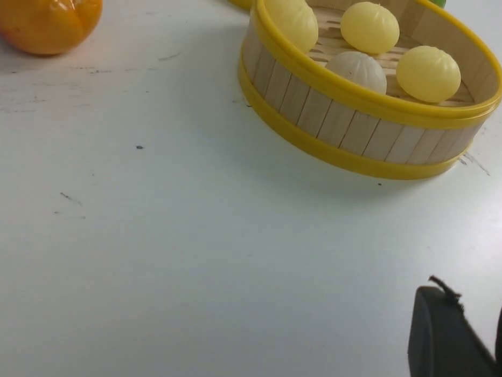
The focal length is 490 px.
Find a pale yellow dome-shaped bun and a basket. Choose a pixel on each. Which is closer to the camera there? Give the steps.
Pale yellow dome-shaped bun: pixel (428, 73), depth ≈ 40.7 cm
Basket: pixel (390, 136), depth ≈ 35.4 cm
Depths: 35.4 < 40.7
Closer: basket
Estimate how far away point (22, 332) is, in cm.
22.7
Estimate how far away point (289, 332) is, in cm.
26.6
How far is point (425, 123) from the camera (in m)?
0.347
